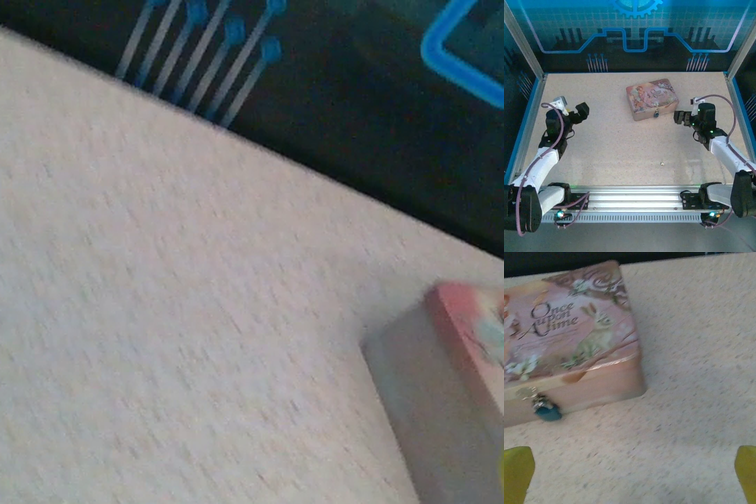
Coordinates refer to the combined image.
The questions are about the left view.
| lateral correction for the tin @ (501,397) | Right. |
